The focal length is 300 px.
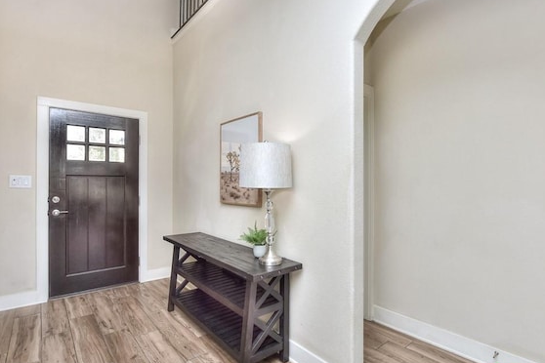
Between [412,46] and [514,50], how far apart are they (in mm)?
662

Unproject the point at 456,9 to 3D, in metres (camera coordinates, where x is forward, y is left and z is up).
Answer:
(2.16, -1.28, 1.20)

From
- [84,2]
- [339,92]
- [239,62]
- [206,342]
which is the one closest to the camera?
[339,92]

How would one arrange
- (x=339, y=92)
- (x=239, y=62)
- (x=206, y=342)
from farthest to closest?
(x=239, y=62) > (x=206, y=342) > (x=339, y=92)

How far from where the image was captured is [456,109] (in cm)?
215

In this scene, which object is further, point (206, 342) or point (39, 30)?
point (39, 30)

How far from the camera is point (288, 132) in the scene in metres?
2.05

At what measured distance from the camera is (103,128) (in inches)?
126

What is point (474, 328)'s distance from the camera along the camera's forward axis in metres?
2.05

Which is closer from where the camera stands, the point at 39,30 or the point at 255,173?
the point at 255,173

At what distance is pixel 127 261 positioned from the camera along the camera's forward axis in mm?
3350

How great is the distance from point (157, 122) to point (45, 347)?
245 centimetres

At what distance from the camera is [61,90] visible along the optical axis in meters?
2.98

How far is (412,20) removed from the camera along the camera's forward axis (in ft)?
7.83

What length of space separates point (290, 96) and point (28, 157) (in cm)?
260

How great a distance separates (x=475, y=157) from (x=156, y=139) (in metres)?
3.16

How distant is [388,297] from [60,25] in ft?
13.3

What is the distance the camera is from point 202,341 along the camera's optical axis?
7.18 ft

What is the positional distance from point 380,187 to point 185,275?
180 cm

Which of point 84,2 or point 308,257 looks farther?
point 84,2

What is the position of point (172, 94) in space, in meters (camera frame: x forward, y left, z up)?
(3.71, 1.25, 1.09)

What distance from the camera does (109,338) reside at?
86.7 inches

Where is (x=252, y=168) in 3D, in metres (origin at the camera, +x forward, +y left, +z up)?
(1.82, 0.12, 0.08)
